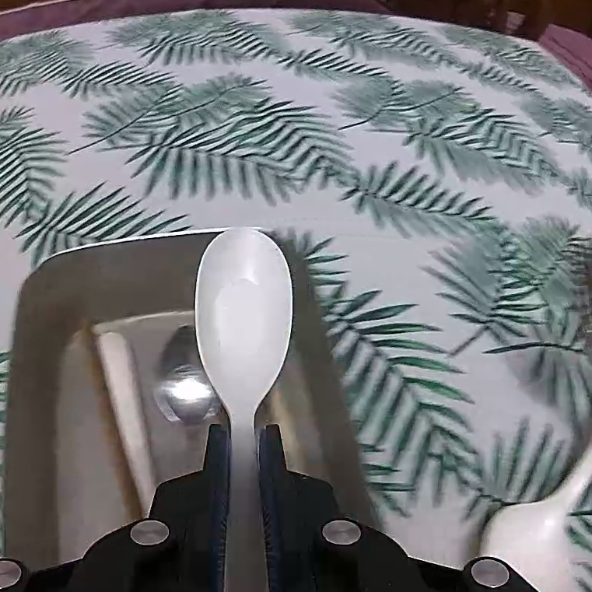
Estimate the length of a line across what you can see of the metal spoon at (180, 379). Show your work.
Real span ≈ 3.9 cm
Opposite edges: (167, 342), (196, 424)
Span in the image = √((196 - 167)² + (424 - 342)²) = 87 px
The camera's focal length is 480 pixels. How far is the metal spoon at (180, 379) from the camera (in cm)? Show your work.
Distance from the camera = focal length · real span / span in the image = 480 · 3.9 / 87 = 21.5 cm
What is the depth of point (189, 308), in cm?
23.8
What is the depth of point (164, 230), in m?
0.281
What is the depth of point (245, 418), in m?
0.136
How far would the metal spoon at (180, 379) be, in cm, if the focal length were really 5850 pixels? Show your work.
Distance from the camera = focal length · real span / span in the image = 5850 · 3.9 / 87 = 262.2 cm
